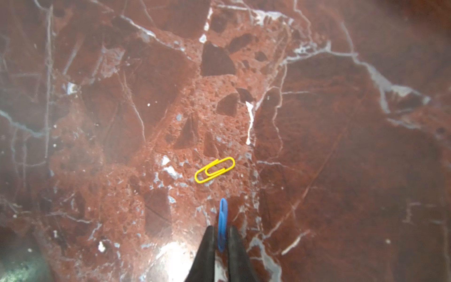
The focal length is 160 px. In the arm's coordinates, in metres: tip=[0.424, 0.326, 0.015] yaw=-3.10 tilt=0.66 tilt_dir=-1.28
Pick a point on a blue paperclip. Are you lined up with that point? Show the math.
Blue paperclip: pixel (223, 217)
Where the gripper would land if lowered straight down: (222, 231)
Error right in the image ≈ 0.000 m
Error up in the image ≈ 0.007 m
Image right, in the arm's axes = (cos(yaw), sin(yaw)) = (cos(-3.10), sin(-3.10)) = (-0.999, -0.042)
Image up, in the arm's axes = (-sin(yaw), cos(yaw)) = (0.042, -0.999)
Move = error right * image right + error up * image up = 0.000 * (-0.999, -0.042) + 0.007 * (0.042, -0.999) = (0.000, -0.007) m
New position = tip + move = (0.424, 0.326) + (0.000, -0.007) = (0.424, 0.319) m
Distance to move = sqrt(0.000^2 + (-0.007)^2) = 0.007 m
Lined up (within 0.02 m)? 0.007 < 0.02, so yes
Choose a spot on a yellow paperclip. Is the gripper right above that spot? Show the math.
Yellow paperclip: pixel (214, 170)
Where the gripper would land if lowered straight down: (222, 231)
Error right in the image ≈ -0.006 m
Error up in the image ≈ 0.034 m
Image right, in the arm's axes = (cos(yaw), sin(yaw)) = (cos(-3.10), sin(-3.10)) = (-0.999, -0.042)
Image up, in the arm's axes = (-sin(yaw), cos(yaw)) = (0.042, -0.999)
Move = error right * image right + error up * image up = -0.006 * (-0.999, -0.042) + 0.034 * (0.042, -0.999) = (0.007, -0.034) m
New position = tip + move = (0.424, 0.326) + (0.007, -0.034) = (0.431, 0.292) m
Distance to move = sqrt(0.007^2 + (-0.034)^2) = 0.035 m
Lined up (within 0.02 m)? 0.035 >= 0.02, so no
